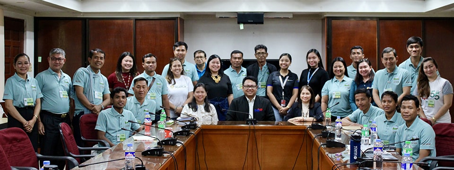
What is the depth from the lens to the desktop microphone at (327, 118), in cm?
416.8
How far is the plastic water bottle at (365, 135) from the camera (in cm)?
325.8
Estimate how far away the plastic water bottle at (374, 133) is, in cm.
333.0
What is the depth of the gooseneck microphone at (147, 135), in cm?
287.9
